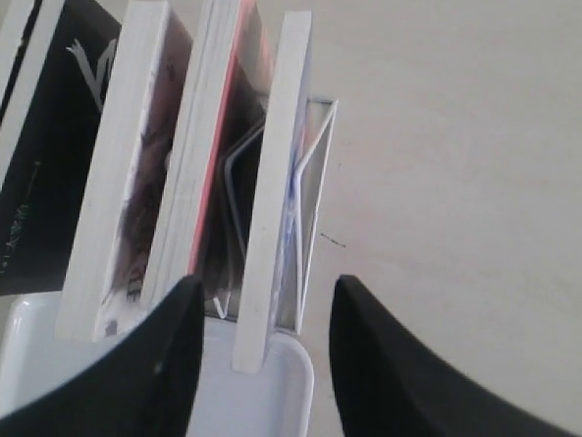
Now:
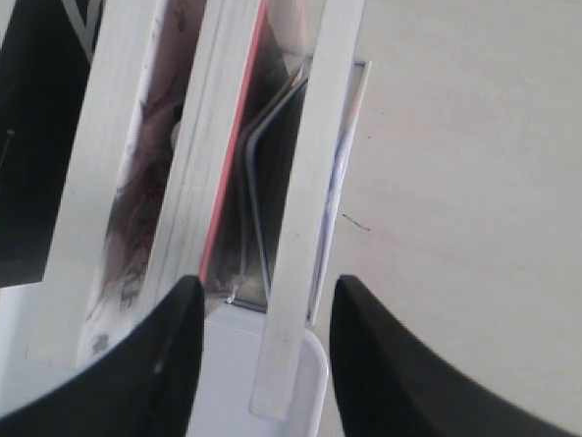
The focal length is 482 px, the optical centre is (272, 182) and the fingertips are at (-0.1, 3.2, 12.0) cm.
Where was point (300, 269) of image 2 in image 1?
[266, 255]
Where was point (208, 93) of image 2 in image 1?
[192, 125]
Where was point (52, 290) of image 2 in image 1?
[73, 281]
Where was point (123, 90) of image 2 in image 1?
[127, 125]
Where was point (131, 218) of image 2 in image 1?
[134, 226]
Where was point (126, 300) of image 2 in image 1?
[131, 295]
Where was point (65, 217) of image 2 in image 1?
[83, 224]
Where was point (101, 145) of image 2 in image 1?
[111, 166]
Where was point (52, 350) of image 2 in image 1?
[74, 330]
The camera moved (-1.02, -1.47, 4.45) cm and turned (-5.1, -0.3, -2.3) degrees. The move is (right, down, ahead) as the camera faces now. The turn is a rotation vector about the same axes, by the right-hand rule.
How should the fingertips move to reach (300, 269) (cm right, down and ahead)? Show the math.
In image 1: (266, 255)
Lens distortion: small
With the camera's turn undone = (266, 255) rotated by (5.1, 0.3, 2.3) degrees = (267, 211)
Disparity in y = 211 − 269 = -58 px
Pixels from centre = 211 − 182 = 29 px
Depth = (focal length × move down − pixels from centre × move ahead) ÷ disparity = (482 × (-1.47) − 29 × 4.45) ÷ (-58) = (-708.54 − 129.05) ÷ (-58) = -837.59 ÷ (-58) = 14.4 cm
Right of the camera = (x − centre x) × depth ÷ focal length = (300 − 272) × 14.4 ÷ 482 = 0.8 cm
Down from the camera = (y − centre y) × depth ÷ focal length = (269 − 182) × 14.4 ÷ 482 = 2.6 cm
Offset = (right, down, depth) − fingertips = (0.8, 2.6, 14.4) − (-0.1, 3.2, 12.0) = (0.9, -0.6, 2.4) cm
Between the fingers? no
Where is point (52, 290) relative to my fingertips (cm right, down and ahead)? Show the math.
In image 1: (73, 281)
Lens distortion: small
With the camera's turn undone = (73, 281) rotated by (5.1, 0.3, 2.3) degrees = (76, 229)
Disparity in y = 229 − 290 = -61 px
Pixels from centre = 229 − 182 = 47 px
Depth = (focal length × move down − pixels from centre × move ahead) ÷ disparity = (482 × (-1.47) − 47 × 4.45) ÷ (-61) = (-708.54 − 209.15) ÷ (-61) = -917.69 ÷ (-61) = 15.0 cm
Right of the camera = (x − centre x) × depth ÷ focal length = (52 − 272) × 15.0 ÷ 482 = -6.8 cm
Down from the camera = (y − centre y) × depth ÷ focal length = (290 − 182) × 15.0 ÷ 482 = 3.4 cm
Offset = (right, down, depth) − fingertips = (-6.8, 3.4, 15.0) − (-0.1, 3.2, 12.0) = (-6.7, 0.2, 3.0) cm
Between the fingers? no
